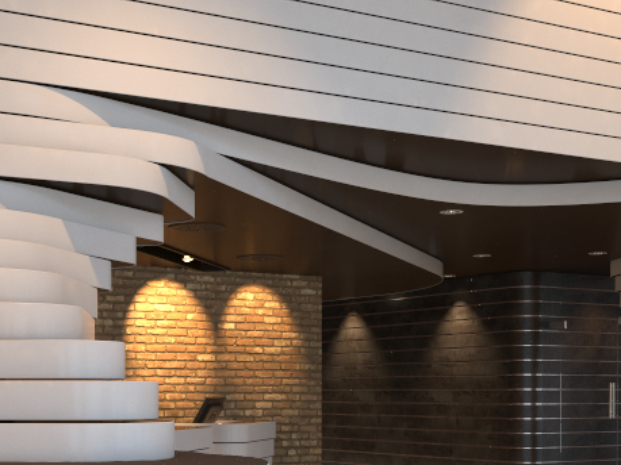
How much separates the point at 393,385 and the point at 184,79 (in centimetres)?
1033

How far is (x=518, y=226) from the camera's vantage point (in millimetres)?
11238

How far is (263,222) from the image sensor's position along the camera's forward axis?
941cm

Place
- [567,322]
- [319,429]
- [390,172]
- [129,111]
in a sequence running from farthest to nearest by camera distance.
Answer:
1. [567,322]
2. [319,429]
3. [390,172]
4. [129,111]

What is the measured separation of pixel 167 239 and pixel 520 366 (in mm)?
6201

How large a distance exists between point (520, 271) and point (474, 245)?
285 cm

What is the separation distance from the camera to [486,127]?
8.45m

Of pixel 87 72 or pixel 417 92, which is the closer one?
pixel 87 72

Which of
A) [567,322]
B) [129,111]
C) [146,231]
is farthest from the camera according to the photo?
[567,322]

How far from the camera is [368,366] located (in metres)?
17.2

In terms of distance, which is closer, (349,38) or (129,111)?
(129,111)

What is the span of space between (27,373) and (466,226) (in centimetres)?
667

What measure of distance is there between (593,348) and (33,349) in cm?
1052

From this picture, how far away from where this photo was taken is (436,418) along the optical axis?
16.0 metres

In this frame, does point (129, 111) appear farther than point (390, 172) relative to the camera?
No

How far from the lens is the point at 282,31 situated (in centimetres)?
752

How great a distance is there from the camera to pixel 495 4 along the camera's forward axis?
28.3 feet

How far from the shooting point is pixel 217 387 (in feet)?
42.0

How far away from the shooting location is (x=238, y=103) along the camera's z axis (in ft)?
23.9

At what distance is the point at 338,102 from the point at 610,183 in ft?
10.3

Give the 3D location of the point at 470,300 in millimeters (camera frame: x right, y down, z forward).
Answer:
(2028, 896, 15719)

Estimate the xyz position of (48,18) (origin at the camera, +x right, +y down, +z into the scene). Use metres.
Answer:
(-1.44, -1.17, 6.62)

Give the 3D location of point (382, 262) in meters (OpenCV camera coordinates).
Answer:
(0.72, 0.32, 12.44)
